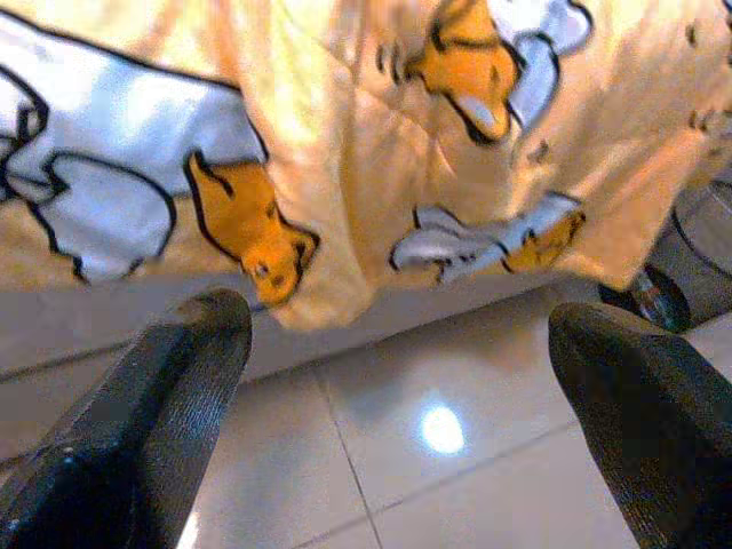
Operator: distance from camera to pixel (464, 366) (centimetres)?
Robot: 85.5 centimetres
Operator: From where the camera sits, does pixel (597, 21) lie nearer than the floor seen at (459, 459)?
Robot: Yes
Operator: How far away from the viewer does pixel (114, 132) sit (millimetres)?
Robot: 313 millimetres
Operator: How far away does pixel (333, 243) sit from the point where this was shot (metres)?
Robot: 0.376 metres
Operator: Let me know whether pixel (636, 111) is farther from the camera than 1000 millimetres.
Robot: No
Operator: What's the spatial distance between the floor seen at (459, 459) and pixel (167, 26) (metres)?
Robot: 0.731 metres
